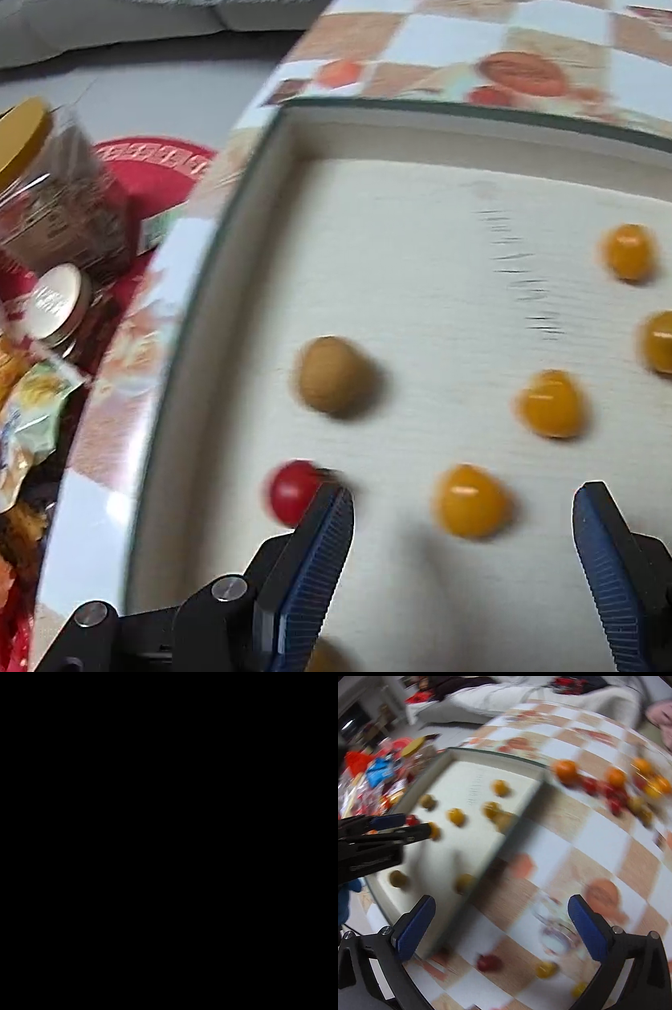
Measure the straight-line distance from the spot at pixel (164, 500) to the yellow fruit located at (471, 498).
9.9 cm.
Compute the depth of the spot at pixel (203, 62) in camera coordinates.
124.0 cm.
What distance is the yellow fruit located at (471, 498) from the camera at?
13.2 cm.
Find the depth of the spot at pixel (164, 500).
15.1 cm.
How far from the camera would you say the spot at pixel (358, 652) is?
13.7 cm.
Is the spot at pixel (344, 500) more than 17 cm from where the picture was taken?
No.
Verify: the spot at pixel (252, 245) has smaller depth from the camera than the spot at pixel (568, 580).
No.
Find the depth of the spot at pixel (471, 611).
13.5 cm.
